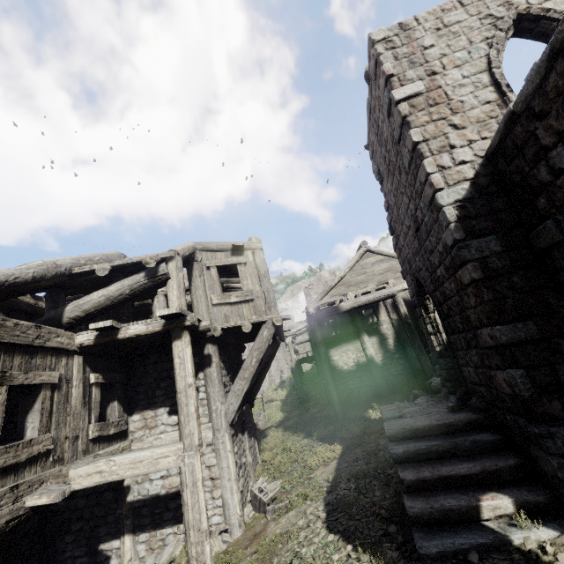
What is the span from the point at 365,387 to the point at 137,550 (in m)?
11.8

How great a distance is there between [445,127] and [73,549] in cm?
1343

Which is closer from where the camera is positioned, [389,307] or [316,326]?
[316,326]

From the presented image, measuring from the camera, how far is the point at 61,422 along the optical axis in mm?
5688

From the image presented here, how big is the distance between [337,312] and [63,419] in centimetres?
1167

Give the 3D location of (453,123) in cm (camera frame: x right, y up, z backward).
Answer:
(380, 351, -625)

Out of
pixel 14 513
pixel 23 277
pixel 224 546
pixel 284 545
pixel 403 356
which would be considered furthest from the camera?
pixel 403 356

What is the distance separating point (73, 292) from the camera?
1126 centimetres

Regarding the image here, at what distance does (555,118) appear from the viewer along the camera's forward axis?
406 cm

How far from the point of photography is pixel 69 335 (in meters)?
6.27

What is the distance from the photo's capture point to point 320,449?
10.3 metres

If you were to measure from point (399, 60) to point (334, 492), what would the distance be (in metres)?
11.3

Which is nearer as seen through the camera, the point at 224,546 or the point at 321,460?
the point at 224,546

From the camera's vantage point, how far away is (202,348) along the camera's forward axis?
337 inches

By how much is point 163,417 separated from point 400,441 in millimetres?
6310

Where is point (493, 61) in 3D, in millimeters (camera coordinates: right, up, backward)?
(4692, 4908, -6270)

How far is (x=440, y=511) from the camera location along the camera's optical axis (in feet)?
16.5

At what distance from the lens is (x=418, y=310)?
10656mm

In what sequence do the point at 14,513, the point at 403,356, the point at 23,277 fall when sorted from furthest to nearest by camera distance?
the point at 403,356
the point at 23,277
the point at 14,513

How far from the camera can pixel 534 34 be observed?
21.4ft

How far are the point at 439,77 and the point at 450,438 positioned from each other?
8.29 m

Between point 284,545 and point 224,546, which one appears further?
point 224,546

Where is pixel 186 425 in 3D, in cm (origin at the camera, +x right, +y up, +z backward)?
(-199, -298, -586)
